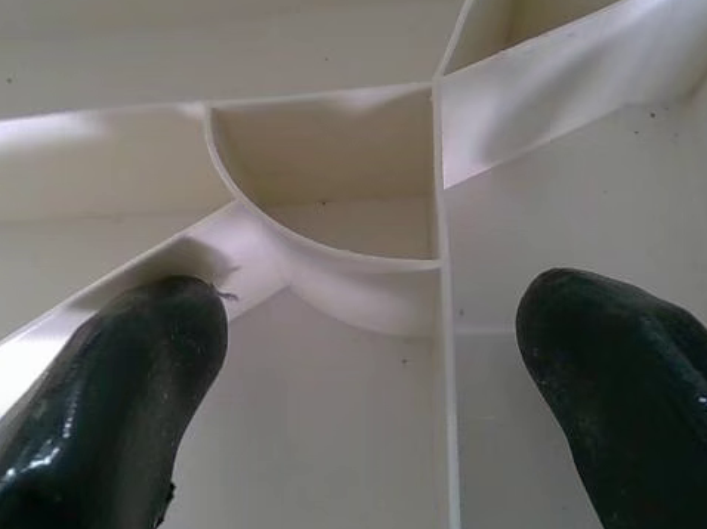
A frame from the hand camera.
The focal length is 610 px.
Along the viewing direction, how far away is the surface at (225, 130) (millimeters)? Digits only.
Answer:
100
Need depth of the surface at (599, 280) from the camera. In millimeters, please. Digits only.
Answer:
90
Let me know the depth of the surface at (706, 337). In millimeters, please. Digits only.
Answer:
72
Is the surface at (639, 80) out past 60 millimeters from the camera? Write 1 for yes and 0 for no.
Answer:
1
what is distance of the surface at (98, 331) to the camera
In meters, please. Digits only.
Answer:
0.073
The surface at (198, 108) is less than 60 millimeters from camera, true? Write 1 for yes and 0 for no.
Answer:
0
